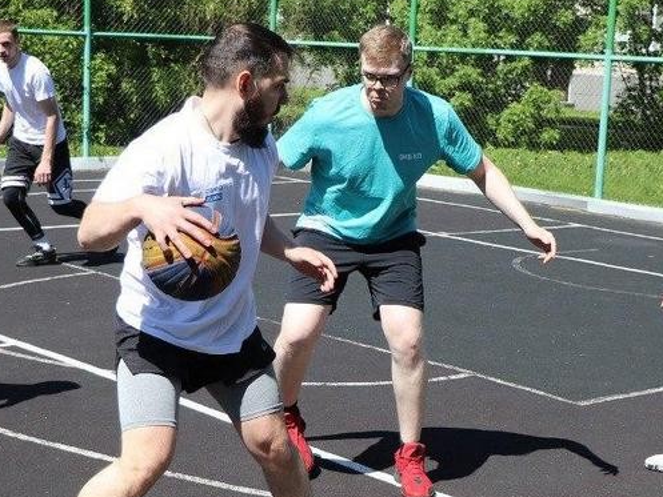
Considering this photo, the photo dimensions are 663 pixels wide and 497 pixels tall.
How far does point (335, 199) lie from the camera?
6647 millimetres

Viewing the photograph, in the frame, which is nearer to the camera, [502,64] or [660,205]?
[660,205]

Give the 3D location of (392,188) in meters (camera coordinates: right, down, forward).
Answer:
(0.27, -0.27, 6.53)

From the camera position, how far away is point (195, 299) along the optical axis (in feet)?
14.9

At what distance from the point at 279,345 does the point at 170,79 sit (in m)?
16.1

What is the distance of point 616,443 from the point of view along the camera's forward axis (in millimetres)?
7585

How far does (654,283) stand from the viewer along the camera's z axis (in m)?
12.9

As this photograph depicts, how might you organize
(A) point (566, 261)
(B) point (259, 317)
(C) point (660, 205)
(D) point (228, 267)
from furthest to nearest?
(C) point (660, 205), (A) point (566, 261), (B) point (259, 317), (D) point (228, 267)

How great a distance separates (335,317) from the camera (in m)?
10.6

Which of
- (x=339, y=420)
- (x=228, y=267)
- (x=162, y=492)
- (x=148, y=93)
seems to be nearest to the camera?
(x=228, y=267)

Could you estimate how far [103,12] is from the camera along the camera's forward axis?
70.7ft

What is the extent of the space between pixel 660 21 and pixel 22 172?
13909 mm

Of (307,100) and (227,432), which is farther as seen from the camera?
(307,100)

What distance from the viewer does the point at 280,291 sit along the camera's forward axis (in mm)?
11618

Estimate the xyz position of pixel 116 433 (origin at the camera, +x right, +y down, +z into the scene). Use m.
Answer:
(-1.11, 0.96, 7.40)

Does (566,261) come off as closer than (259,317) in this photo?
No

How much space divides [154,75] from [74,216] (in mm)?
8606

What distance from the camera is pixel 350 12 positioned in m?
22.5

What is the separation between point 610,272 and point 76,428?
7.21 meters

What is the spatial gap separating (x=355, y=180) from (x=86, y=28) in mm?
14605

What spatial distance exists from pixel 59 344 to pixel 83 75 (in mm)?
11953

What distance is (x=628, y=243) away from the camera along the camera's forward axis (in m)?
15.6

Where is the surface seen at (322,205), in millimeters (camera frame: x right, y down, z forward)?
(-44, -196, 6698)
